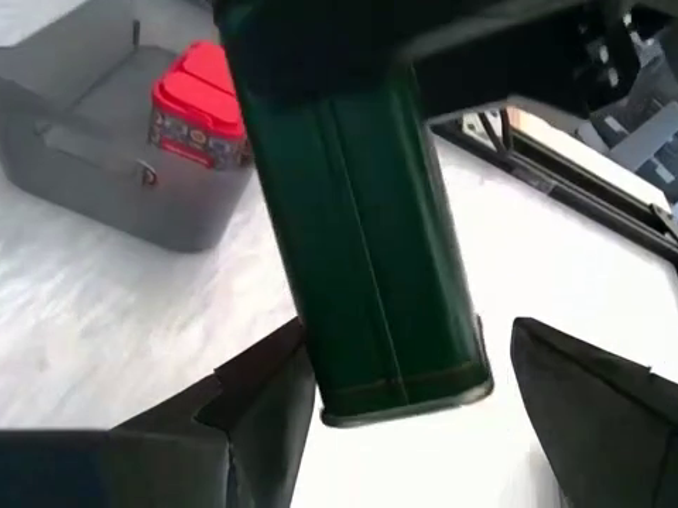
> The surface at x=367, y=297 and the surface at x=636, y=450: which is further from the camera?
The surface at x=367, y=297, it's more distant.
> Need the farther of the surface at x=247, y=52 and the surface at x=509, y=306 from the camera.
The surface at x=509, y=306 is the more distant one.
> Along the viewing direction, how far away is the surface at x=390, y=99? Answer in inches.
3.0 inches.
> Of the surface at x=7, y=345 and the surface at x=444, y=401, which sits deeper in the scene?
The surface at x=7, y=345, it's more distant.
